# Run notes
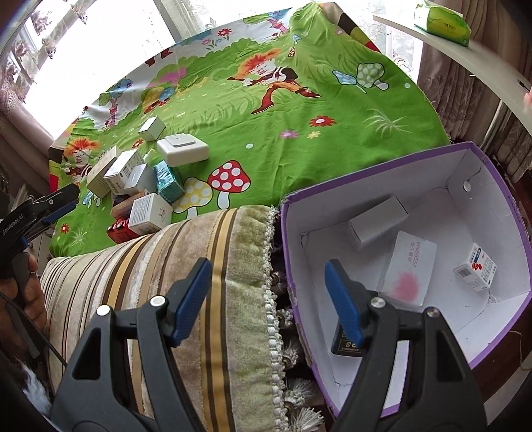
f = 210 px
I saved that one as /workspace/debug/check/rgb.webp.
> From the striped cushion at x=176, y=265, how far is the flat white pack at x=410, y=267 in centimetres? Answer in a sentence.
Going straight from the striped cushion at x=176, y=265 to the flat white pack at x=410, y=267 covers 25.7cm.
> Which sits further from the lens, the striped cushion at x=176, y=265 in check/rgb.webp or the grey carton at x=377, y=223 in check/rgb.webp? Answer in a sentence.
Between the grey carton at x=377, y=223 in check/rgb.webp and the striped cushion at x=176, y=265 in check/rgb.webp, the more distant from the lens is the grey carton.
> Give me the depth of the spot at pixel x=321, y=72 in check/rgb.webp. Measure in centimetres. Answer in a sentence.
The camera sees the spot at pixel x=321, y=72 in check/rgb.webp at a depth of 28.4cm.
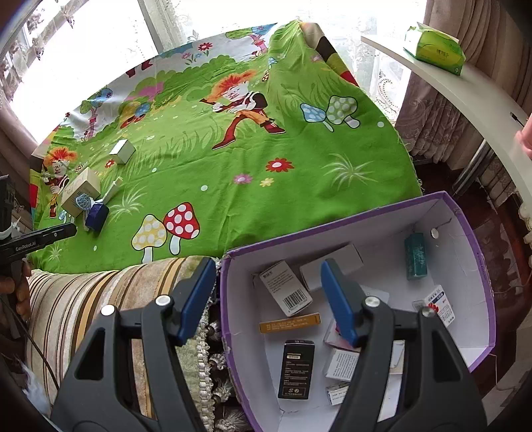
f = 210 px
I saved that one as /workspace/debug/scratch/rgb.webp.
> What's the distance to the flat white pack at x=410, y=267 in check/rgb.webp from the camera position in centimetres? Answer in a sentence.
The distance from the camera to the flat white pack at x=410, y=267 in check/rgb.webp is 20.3cm.
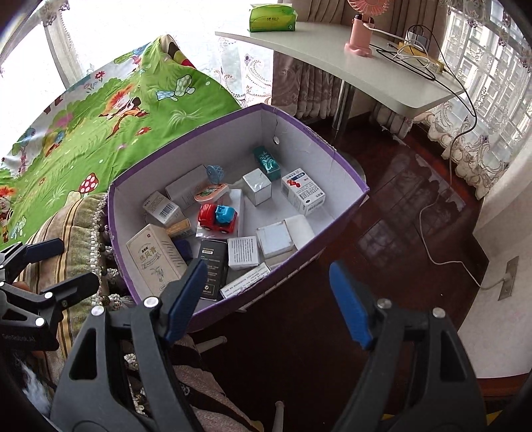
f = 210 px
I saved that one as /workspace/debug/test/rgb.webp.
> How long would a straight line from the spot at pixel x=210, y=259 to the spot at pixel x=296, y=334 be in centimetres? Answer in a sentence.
A string stretched from the spot at pixel x=210, y=259 to the spot at pixel x=296, y=334 would measure 63.3cm.
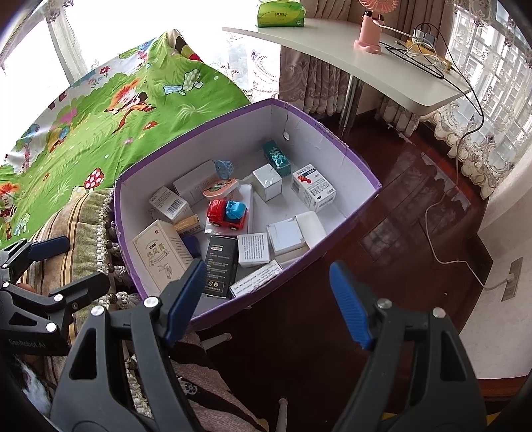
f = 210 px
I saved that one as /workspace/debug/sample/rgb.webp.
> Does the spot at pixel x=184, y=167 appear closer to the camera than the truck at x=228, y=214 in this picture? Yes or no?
no
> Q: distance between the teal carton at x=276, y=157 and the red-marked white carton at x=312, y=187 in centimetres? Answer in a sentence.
The direct distance between the teal carton at x=276, y=157 and the red-marked white carton at x=312, y=187 works out to 9.0cm.
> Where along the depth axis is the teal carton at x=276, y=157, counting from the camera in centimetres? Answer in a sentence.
Seen from the camera, the teal carton at x=276, y=157 lies at a depth of 35.8cm.
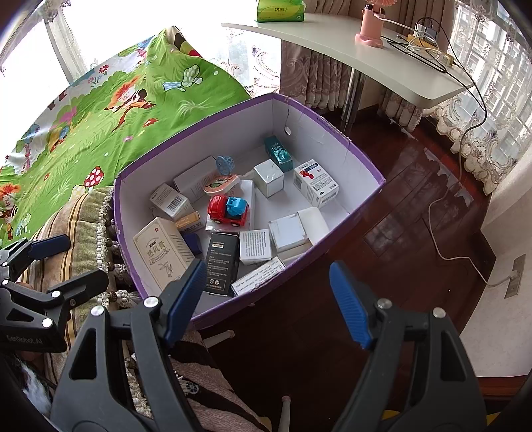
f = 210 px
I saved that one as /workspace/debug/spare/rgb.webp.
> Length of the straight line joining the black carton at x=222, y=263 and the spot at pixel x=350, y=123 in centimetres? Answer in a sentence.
The 3D distance between the black carton at x=222, y=263 and the spot at pixel x=350, y=123 comes to 75.2cm.
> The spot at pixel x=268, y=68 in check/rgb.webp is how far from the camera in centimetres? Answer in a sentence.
The estimated depth of the spot at pixel x=268, y=68 in check/rgb.webp from the camera is 39.0cm.
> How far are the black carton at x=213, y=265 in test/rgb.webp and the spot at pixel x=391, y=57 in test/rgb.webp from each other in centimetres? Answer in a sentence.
The straight-line distance between the black carton at x=213, y=265 in test/rgb.webp and the spot at pixel x=391, y=57 in test/rgb.webp is 59.9cm.
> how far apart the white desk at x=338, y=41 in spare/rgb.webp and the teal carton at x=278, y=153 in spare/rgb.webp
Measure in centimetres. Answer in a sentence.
The estimated distance from the teal carton at x=278, y=153 in spare/rgb.webp to the white desk at x=338, y=41 in spare/rgb.webp is 25.9cm.
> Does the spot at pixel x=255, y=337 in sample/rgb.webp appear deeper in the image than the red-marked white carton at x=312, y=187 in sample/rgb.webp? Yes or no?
yes
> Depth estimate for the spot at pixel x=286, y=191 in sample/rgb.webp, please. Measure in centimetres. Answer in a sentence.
Relative to the camera, the spot at pixel x=286, y=191 in sample/rgb.webp sits at a depth of 36.0cm.
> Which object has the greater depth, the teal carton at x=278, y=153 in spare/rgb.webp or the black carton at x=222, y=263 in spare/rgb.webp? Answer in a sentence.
Given the teal carton at x=278, y=153 in spare/rgb.webp and the black carton at x=222, y=263 in spare/rgb.webp, the farther one from the lens is the teal carton.
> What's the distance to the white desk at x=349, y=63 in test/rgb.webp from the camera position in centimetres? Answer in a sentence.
The camera sees the white desk at x=349, y=63 in test/rgb.webp at a depth of 26.9cm.
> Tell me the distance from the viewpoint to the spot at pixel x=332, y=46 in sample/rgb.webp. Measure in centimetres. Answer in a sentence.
The distance between the camera and the spot at pixel x=332, y=46 in sample/rgb.webp comes out to 29.3cm.
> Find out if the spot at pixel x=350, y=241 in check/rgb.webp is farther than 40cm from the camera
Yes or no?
no
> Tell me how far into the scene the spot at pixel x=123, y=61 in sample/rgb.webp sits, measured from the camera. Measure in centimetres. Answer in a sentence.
The z-distance from the camera to the spot at pixel x=123, y=61 in sample/rgb.webp is 44.5cm.
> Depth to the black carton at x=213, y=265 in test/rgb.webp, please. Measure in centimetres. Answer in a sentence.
In camera coordinates, the black carton at x=213, y=265 in test/rgb.webp has a depth of 26.2cm.
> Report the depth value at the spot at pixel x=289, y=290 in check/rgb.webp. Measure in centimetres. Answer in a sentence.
Along the camera's viewing axis, the spot at pixel x=289, y=290 in check/rgb.webp is 15.9cm out.
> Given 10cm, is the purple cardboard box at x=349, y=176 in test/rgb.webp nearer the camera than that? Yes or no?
no
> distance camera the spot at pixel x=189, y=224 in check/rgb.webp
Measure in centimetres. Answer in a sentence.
The distance between the camera and the spot at pixel x=189, y=224 in check/rgb.webp comes out to 17.1cm.
